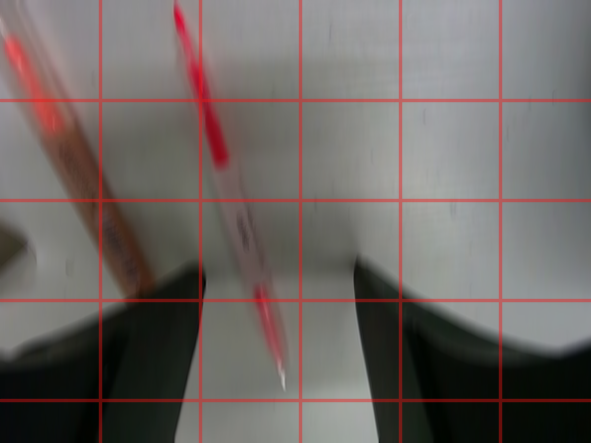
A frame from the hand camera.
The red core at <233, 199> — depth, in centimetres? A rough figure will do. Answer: 14 cm.
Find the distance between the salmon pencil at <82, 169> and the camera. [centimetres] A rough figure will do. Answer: 12 cm.
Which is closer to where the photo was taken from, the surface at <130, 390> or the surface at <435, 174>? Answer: The surface at <130, 390>.
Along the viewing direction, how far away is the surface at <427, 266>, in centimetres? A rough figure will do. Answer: 15 cm.
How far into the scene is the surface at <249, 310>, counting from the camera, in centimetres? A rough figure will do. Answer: 16 cm.
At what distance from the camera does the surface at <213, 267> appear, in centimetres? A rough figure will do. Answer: 15 cm.
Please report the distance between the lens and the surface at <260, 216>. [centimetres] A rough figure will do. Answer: 14 cm.
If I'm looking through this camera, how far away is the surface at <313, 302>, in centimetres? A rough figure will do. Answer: 16 cm.
